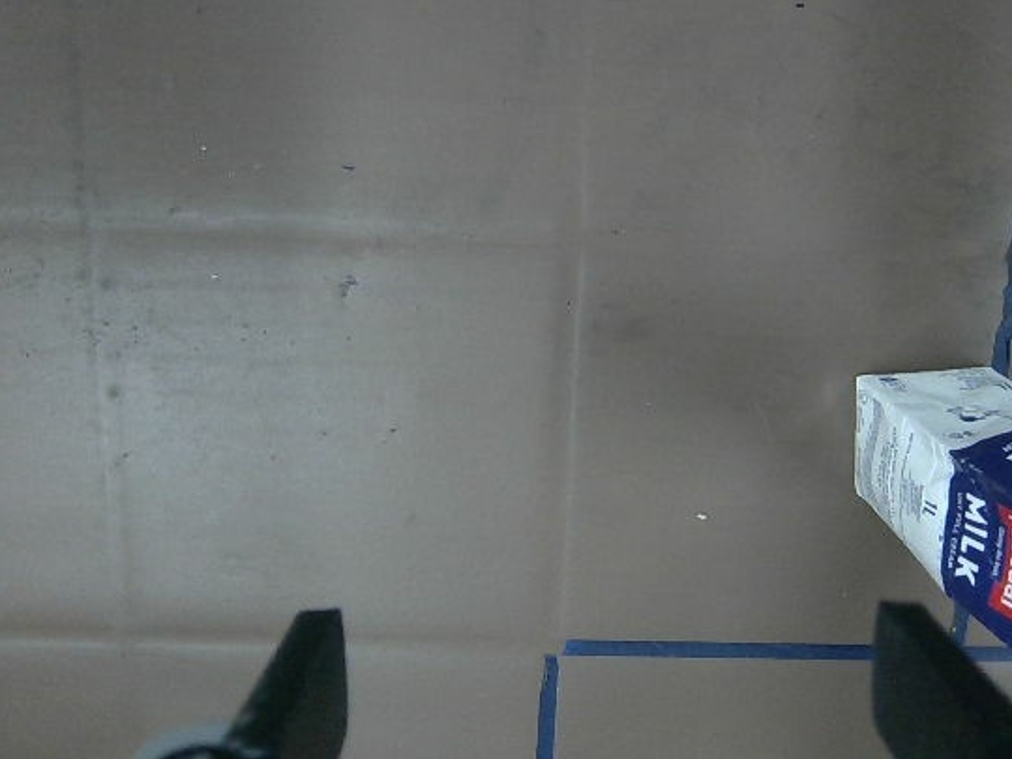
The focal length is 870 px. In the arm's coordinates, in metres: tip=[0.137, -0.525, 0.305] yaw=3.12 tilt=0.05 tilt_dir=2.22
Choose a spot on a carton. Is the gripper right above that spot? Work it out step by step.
Carton: at (1009, 520)
Where the gripper would land: (549, 343)
Gap right in the image ≈ 0.171 m
Gap up in the image ≈ -0.048 m
Image right, in the arm's axes = (cos(yaw), sin(yaw)) = (cos(3.12), sin(3.12)) = (-1.000, 0.022)
Image up, in the arm's axes = (-sin(yaw), cos(yaw)) = (-0.022, -1.000)
Move = gap right × image right + gap up × image up = 0.171 × (-1.000, 0.022) + (-0.048) × (-0.022, -1.000) = (-0.170, 0.052) m
Goal = tip + move = (0.137, -0.525) + (-0.170, 0.052) = (-0.033, -0.473) m
Length of the move = √((-0.170)² + 0.052²) = 0.178 m
Lined up (within 0.02 m)? 0.178 ≥ 0.02, so no
